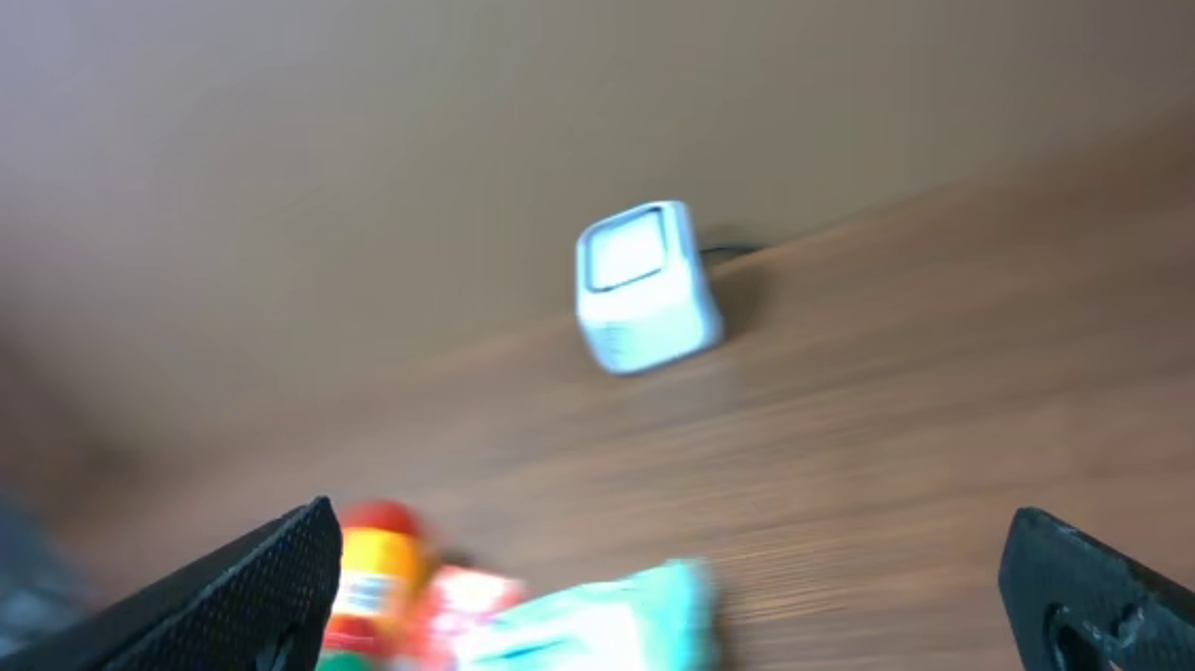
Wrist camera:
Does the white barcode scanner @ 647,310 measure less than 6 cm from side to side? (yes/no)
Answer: No
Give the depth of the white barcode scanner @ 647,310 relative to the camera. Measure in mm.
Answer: 510
